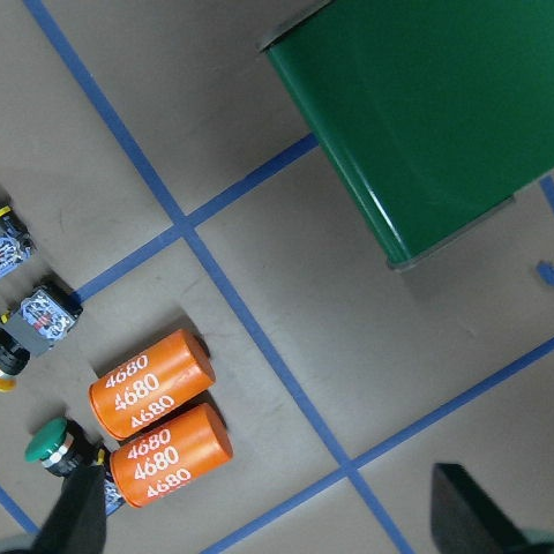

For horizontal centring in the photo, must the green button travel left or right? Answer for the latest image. Right
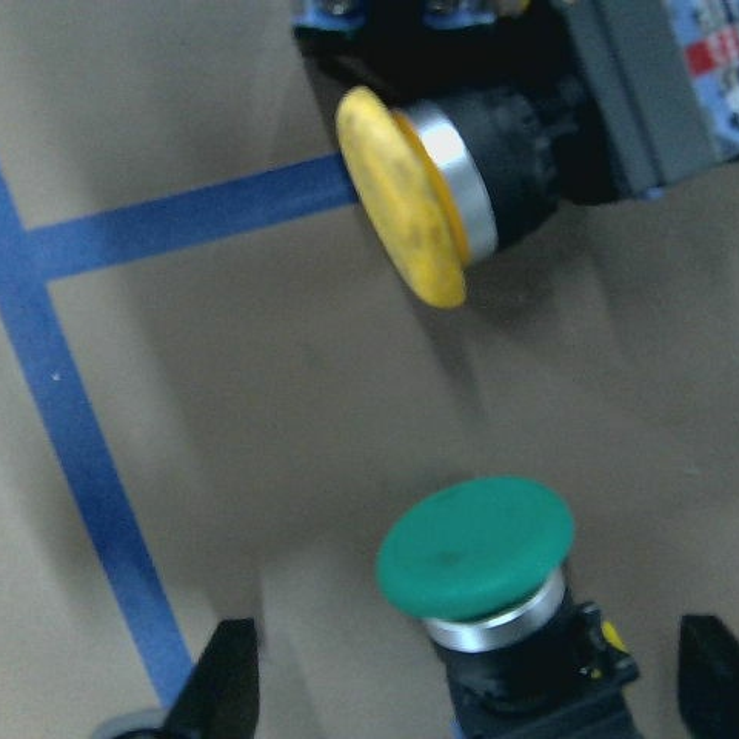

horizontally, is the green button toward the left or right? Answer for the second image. Right
